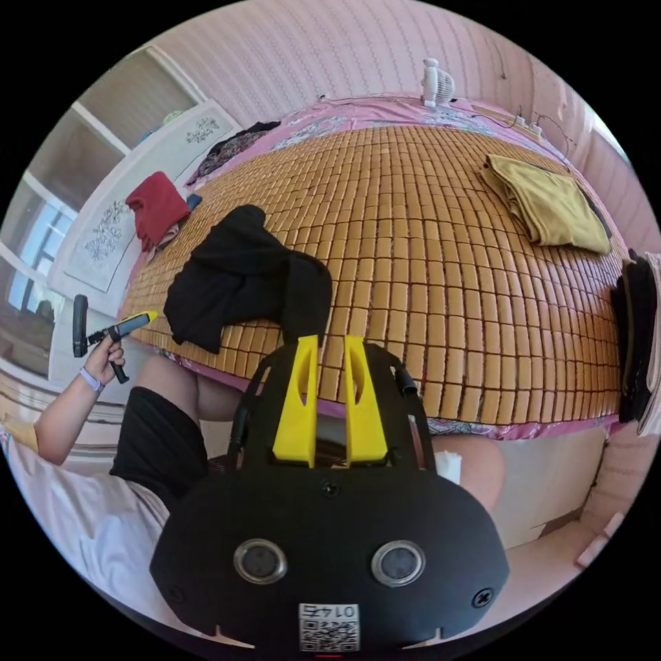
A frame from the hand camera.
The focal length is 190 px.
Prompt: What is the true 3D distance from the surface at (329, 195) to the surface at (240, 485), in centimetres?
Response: About 44.2 centimetres apart.

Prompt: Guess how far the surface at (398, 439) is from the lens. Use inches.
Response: 2.4 inches from the camera.

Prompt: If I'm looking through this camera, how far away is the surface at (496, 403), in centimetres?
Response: Maybe 16.2 centimetres.

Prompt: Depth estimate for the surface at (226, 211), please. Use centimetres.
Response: The surface at (226, 211) sits about 44.9 centimetres away.

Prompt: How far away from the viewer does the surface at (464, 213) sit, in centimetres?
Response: About 23.1 centimetres from the camera.

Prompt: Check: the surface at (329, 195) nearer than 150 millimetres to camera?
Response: No.

